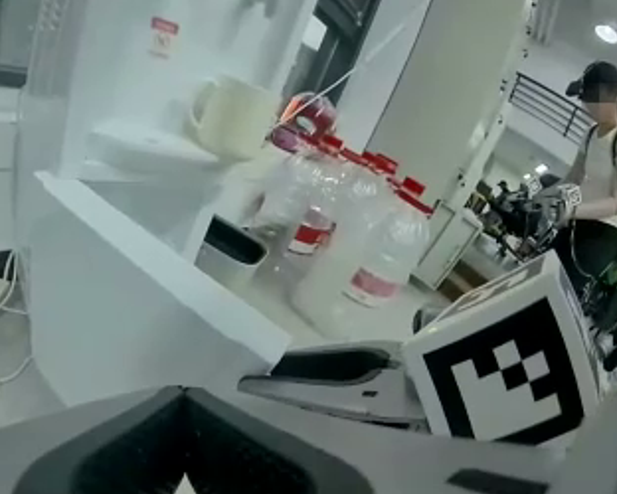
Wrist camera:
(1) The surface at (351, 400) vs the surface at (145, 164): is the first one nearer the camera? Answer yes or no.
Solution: yes
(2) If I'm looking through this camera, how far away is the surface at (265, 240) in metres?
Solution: 1.122 m
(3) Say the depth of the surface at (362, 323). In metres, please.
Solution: 0.972 m
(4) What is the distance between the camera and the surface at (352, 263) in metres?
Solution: 0.900 m
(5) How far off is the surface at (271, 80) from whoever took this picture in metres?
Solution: 0.400 m
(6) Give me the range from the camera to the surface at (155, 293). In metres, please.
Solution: 0.200 m
